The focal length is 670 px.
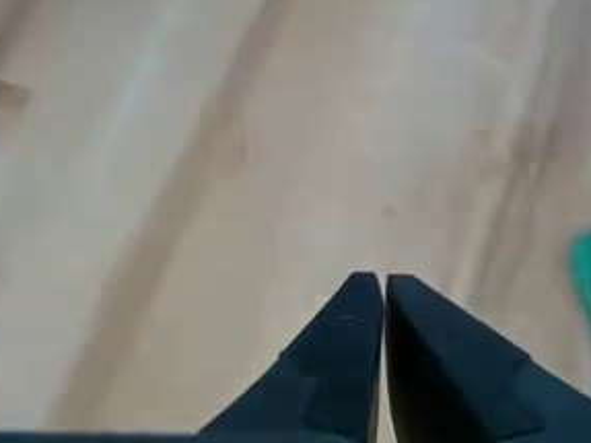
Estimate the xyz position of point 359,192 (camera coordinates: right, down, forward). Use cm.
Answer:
(2.1, -1.0, 21.8)

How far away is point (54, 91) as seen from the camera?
0.264m

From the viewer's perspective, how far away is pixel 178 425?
0.197m

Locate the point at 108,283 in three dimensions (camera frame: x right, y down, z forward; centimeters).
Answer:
(-6.2, 2.0, 22.1)

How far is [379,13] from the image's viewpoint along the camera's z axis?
25.0cm

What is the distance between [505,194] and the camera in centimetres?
20.8

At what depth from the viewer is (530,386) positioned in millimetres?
68

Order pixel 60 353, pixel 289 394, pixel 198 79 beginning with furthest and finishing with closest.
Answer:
1. pixel 198 79
2. pixel 60 353
3. pixel 289 394

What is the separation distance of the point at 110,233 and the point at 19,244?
0.034 metres

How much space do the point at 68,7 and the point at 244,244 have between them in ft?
0.476

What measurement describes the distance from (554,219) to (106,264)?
14.5 cm

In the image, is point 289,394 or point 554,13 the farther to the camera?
point 554,13

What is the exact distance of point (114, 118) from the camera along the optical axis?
0.252 metres

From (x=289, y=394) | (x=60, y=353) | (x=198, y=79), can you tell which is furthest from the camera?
(x=198, y=79)

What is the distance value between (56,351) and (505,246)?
14.4 cm

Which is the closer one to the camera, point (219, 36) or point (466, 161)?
point (466, 161)

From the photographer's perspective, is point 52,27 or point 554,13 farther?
point 52,27

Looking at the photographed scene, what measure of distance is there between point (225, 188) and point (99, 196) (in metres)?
0.046

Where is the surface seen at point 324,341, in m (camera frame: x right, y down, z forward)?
(0.003, 0.014, 0.079)

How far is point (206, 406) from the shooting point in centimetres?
19.7

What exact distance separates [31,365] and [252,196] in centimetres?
8.8

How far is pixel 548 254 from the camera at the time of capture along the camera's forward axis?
0.197 meters

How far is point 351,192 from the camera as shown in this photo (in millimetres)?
219
